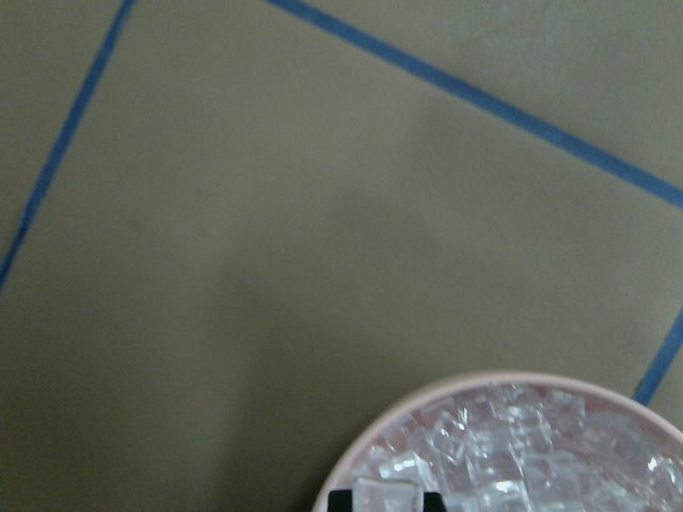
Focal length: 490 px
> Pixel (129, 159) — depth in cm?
32.9
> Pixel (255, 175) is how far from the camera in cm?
32.2
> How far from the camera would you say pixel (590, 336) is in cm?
30.4
